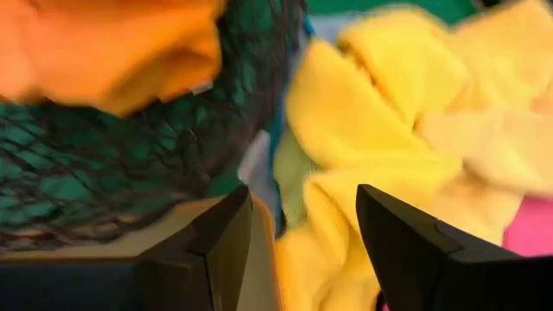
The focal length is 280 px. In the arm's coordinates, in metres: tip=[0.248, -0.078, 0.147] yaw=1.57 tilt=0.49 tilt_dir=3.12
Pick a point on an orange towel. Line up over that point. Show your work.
Orange towel: at (104, 54)
Spot straight below the gripper: (289, 197)
Offset right in the image ≈ -0.127 m
Offset up in the image ≈ 0.097 m
Image right, in the arm's axes = (cos(yaw), sin(yaw)) = (cos(1.57), sin(1.57)) = (0.001, 1.000)
Image up, in the arm's axes = (-sin(yaw), cos(yaw)) = (-1.000, 0.001)
Move = offset right × image right + offset up × image up = -0.127 × (0.001, 1.000) + 0.097 × (-1.000, 0.001) = (-0.097, -0.127) m
New position = tip + move = (0.248, -0.078) + (-0.097, -0.127) = (0.151, -0.205) m
Distance to move = √((-0.097)² + (-0.127)²) = 0.160 m
Lined up before moving (within 0.02 m)? 0.160 ≥ 0.02, so no
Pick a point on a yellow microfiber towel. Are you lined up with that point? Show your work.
Yellow microfiber towel: at (406, 73)
Spot straight below the gripper: (289, 197)
Offset right in the image ≈ 0.082 m
Offset up in the image ≈ 0.086 m
Image right, in the arm's axes = (cos(yaw), sin(yaw)) = (cos(1.57), sin(1.57)) = (0.001, 1.000)
Image up, in the arm's axes = (-sin(yaw), cos(yaw)) = (-1.000, 0.001)
Move = offset right × image right + offset up × image up = 0.082 × (0.001, 1.000) + 0.086 × (-1.000, 0.001) = (-0.086, 0.082) m
New position = tip + move = (0.248, -0.078) + (-0.086, 0.082) = (0.162, 0.004) m
Distance to move = √((-0.086)² + 0.082²) = 0.119 m
Lined up (within 0.02 m)? 0.119 ≥ 0.02, so no
